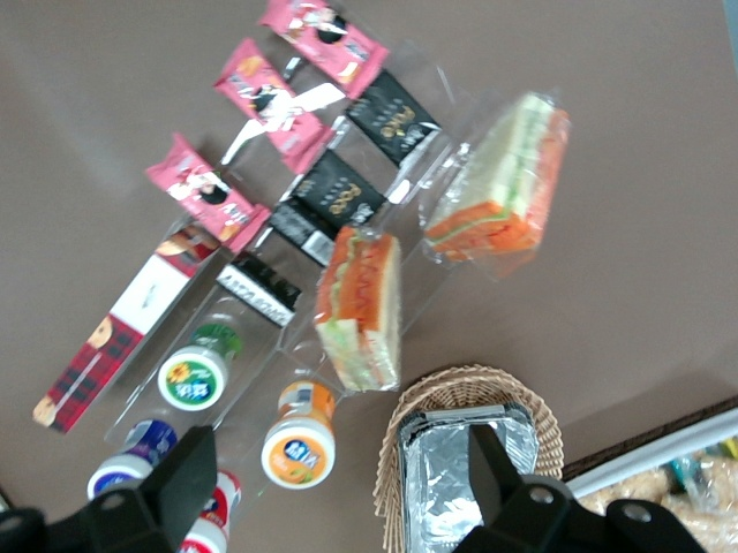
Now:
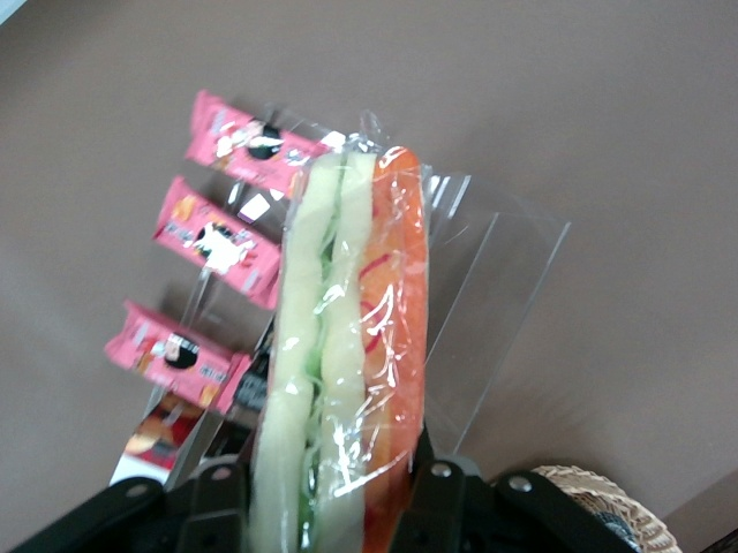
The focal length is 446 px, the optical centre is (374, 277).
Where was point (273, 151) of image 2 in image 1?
[338, 38]
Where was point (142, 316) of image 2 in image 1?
[188, 149]
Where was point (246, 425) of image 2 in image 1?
[260, 255]
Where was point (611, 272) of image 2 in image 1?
[570, 222]
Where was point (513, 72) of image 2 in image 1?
[539, 36]
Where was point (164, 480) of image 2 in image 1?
[183, 285]
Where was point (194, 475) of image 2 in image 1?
on the gripper
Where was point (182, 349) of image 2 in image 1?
[216, 187]
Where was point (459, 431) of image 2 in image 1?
[418, 324]
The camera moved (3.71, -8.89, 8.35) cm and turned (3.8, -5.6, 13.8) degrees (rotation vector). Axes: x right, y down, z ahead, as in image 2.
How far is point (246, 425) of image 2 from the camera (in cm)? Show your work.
In image 1: (260, 255)
Lens distortion: small
With the camera's turn undone = (260, 255) rotated by (-3.8, 5.6, -13.8) degrees = (307, 307)
Shift in y = 307 − 425 = -118 px
Pixels from centre = 307 − 277 = 30 px
Depth = (focal length × move down − pixels from centre × move ahead) ÷ shift = (446 × (-8.89) − 30 × 8.35) ÷ (-118) = (-3964.94 − 250.5) ÷ (-118) = -4215.44 ÷ (-118) = 35.7 cm
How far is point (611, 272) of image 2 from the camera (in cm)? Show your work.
In image 1: (570, 222)
Lens distortion: small
With the camera's turn undone = (570, 222) rotated by (-3.8, 5.6, -13.8) degrees = (606, 198)
Shift in y = 198 − 272 = -74 px
Pixels from centre = 198 − 277 = -79 px
Depth = (focal length × move down − pixels from centre × move ahead) ÷ shift = (446 × (-8.89) − (-79) × 8.35) ÷ (-74) = (-3964.94 − (-659.65)) ÷ (-74) = -3305.29 ÷ (-74) = 44.7 cm
